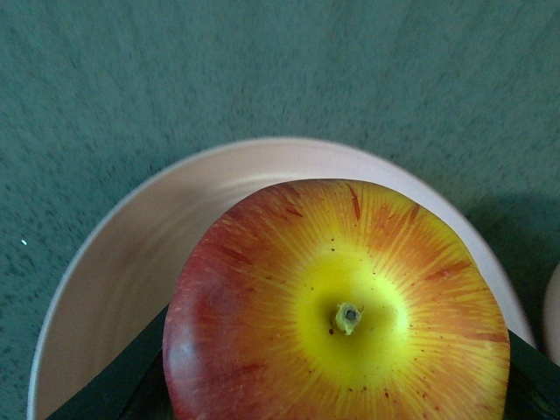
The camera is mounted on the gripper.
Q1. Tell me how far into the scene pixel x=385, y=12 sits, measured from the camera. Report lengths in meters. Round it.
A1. 0.31 m

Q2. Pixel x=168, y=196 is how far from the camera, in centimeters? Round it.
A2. 17 cm

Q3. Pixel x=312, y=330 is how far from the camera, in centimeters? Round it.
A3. 6 cm

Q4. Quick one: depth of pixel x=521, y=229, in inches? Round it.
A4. 8 in

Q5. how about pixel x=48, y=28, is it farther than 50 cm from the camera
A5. no

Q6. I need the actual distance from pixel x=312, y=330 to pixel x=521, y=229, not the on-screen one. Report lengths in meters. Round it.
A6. 0.20 m

